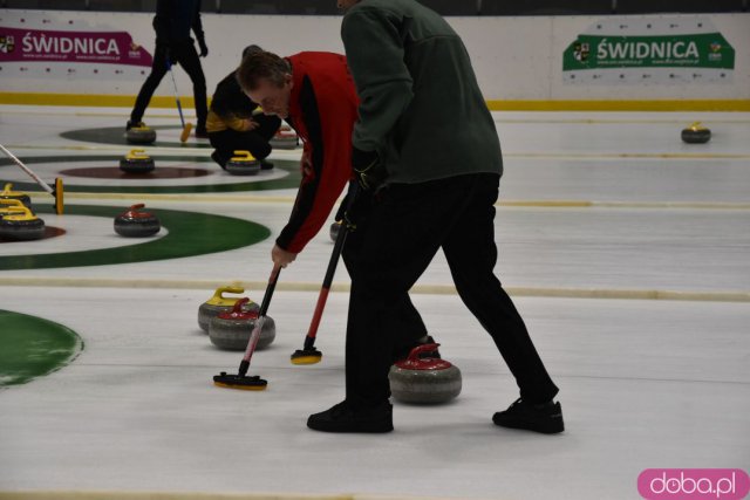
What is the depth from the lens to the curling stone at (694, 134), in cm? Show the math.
Edge pixels: (680, 133), (711, 133)
True span across the line of sight ≈ 32.3 cm
Apparent span = 711 - 680 = 31 px
Focal length ≈ 1960 px
Depth = focal length × true span / apparent span = 1960 × 32.3 / 31 = 2042.2 cm
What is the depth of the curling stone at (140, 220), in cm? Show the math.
Edge pixels: (113, 222), (160, 222)
True span across the line of sight ≈ 24.9 cm
Apparent span = 160 - 113 = 47 px
Depth = focal length × true span / apparent span = 1960 × 24.9 / 47 = 1038.4 cm
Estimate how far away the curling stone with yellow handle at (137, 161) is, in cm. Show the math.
Edge pixels: (119, 163), (154, 163)
True span across the line of sight ≈ 27.8 cm
Apparent span = 154 - 119 = 35 px
Depth = focal length × true span / apparent span = 1960 × 27.8 / 35 = 1556.8 cm
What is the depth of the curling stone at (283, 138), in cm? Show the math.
Edge pixels: (270, 141), (300, 141)
True span across the line of sight ≈ 29.8 cm
Apparent span = 300 - 270 = 30 px
Depth = focal length × true span / apparent span = 1960 × 29.8 / 30 = 1946.9 cm
